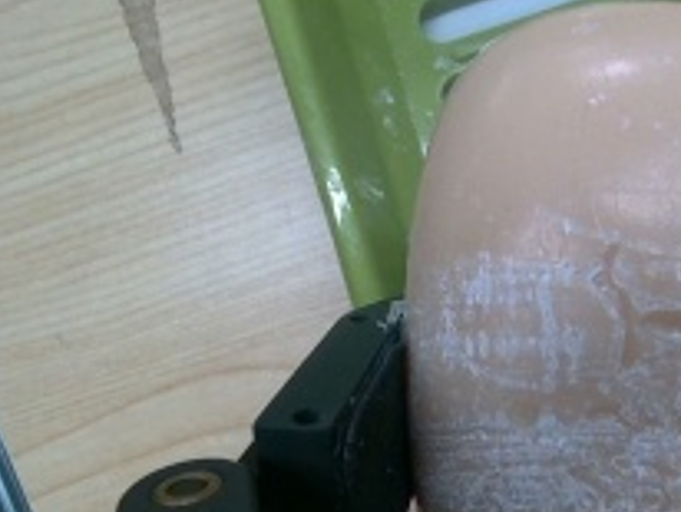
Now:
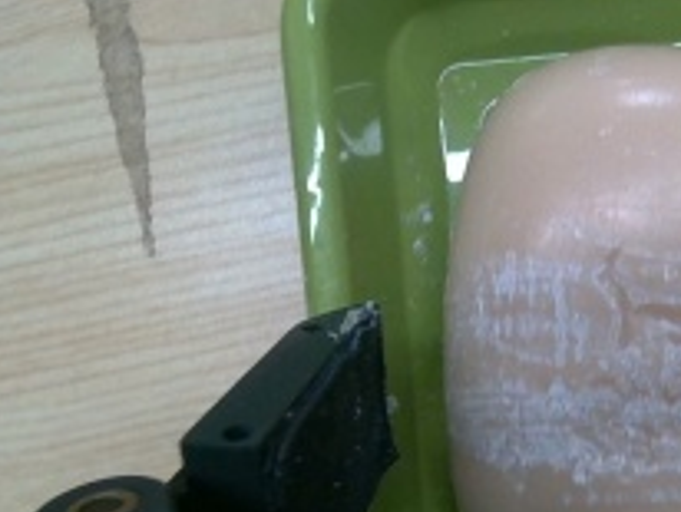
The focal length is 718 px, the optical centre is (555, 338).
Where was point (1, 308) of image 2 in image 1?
[63, 210]
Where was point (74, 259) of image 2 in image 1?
[116, 162]
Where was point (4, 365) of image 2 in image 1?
[71, 256]
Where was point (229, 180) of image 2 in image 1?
[234, 82]
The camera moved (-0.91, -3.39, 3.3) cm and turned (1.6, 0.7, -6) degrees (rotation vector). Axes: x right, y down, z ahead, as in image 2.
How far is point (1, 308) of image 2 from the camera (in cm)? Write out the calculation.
Match in image 1: (63, 210)
Lens distortion: small
Corrected for the turn = (63, 210) rotated by (-1.6, -0.7, 6) degrees = (68, 178)
Disparity in y = 178 − 308 = -130 px
Pixels from centre = 178 − 338 = -160 px
Depth = (focal length × move down − pixels from centre × move ahead) / disparity = (718 × (-3.39) − (-160) × 3.3) / (-130) = (-2434.02 − (-528)) / (-130) = -1906.02 / (-130) = 14.7 cm
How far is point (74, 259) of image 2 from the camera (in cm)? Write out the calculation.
Match in image 1: (116, 162)
Lens distortion: small
Corrected for the turn = (116, 162) rotated by (-1.6, -0.7, 6) degrees = (127, 137)
Disparity in y = 137 − 259 = -122 px
Pixels from centre = 137 − 338 = -201 px
Depth = (focal length × move down − pixels from centre × move ahead) / disparity = (718 × (-3.39) − (-201) × 3.3) / (-122) = (-2434.02 − (-663.3)) / (-122) = -1770.72 / (-122) = 14.5 cm
